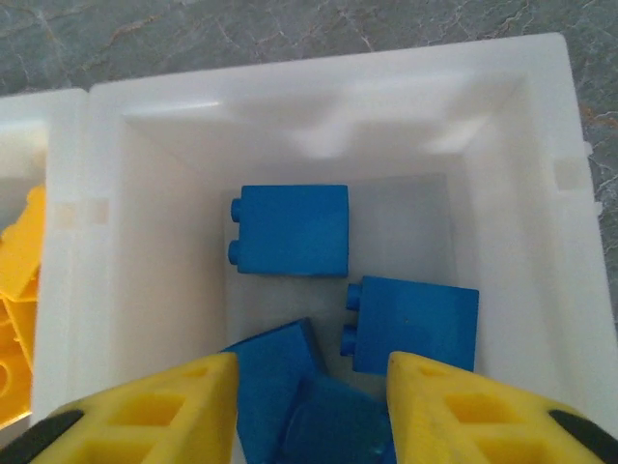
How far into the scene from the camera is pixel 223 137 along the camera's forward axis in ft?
0.361

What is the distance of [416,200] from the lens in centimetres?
16.1

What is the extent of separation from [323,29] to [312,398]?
0.163 metres

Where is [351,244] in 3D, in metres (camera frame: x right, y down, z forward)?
(0.016, 0.007, 0.162)

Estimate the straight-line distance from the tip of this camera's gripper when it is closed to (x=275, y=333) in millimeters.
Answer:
35

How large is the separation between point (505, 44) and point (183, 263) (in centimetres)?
11.0

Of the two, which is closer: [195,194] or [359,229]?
[195,194]

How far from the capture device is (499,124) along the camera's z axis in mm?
105

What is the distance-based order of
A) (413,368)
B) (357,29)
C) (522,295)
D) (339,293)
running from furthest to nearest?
(357,29)
(339,293)
(522,295)
(413,368)

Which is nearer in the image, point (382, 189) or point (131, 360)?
point (131, 360)

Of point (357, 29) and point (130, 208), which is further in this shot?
point (357, 29)

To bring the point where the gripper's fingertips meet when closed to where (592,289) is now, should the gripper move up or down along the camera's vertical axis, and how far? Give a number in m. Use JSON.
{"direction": "up", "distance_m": 0.022}

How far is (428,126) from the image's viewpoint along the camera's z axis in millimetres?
113

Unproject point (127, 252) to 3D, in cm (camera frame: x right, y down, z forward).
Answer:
(-4.7, 0.6, 9.5)

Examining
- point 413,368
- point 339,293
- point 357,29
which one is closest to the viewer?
point 413,368

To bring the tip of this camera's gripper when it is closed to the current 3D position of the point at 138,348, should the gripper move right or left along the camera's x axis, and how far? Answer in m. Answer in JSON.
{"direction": "left", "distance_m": 0.045}

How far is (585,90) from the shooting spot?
16.3 centimetres

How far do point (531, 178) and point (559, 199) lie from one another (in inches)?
0.43

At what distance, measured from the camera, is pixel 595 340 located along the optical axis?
8.0cm

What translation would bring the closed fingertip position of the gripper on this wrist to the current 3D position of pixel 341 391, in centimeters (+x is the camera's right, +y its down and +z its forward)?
(0.8, 1.4, 2.1)

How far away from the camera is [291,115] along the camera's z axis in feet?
0.333

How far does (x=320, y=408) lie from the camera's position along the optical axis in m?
0.114

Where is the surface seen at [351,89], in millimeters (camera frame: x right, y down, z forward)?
(9, -34, 93)

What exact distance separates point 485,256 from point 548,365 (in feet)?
0.142

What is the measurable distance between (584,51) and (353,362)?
0.168 m

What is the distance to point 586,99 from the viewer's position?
16.3 centimetres
